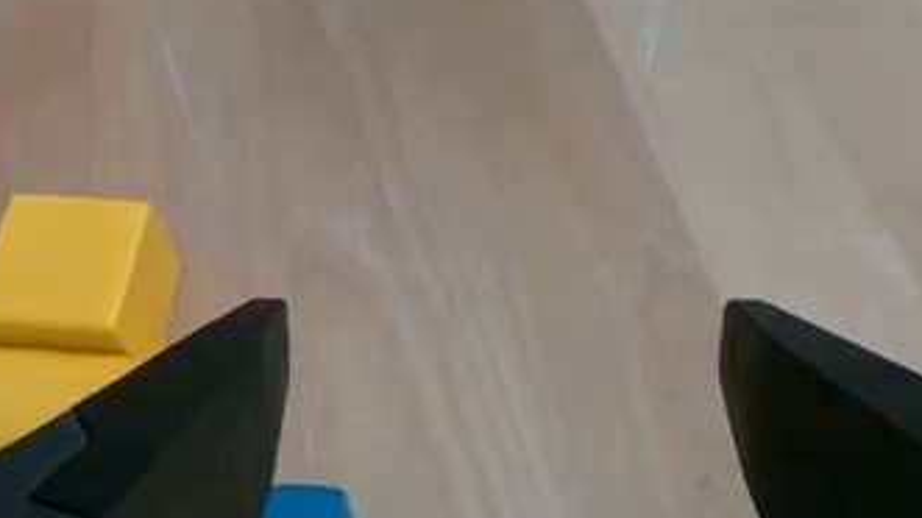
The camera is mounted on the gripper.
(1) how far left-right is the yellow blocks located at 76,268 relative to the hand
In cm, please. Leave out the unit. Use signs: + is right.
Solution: -7.9
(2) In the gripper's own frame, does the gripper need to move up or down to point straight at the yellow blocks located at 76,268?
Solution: down
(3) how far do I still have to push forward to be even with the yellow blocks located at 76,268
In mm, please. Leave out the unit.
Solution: 65
